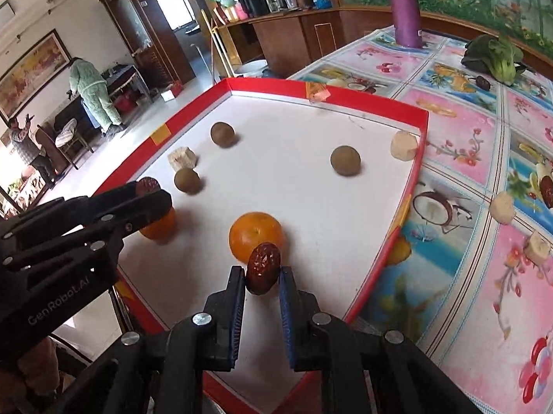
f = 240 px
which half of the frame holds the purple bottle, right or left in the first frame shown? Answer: Right.
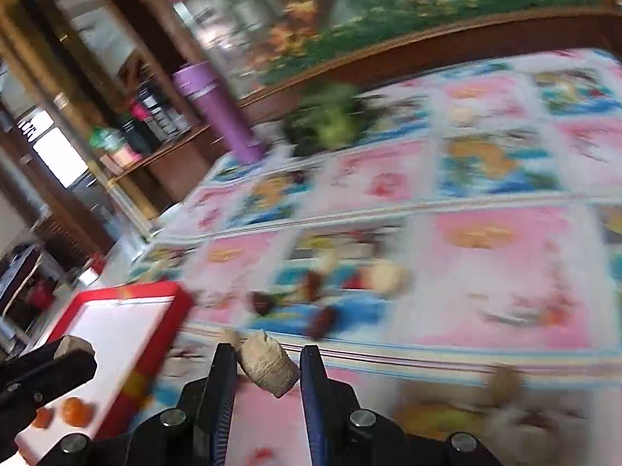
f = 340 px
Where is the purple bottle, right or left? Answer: Left.
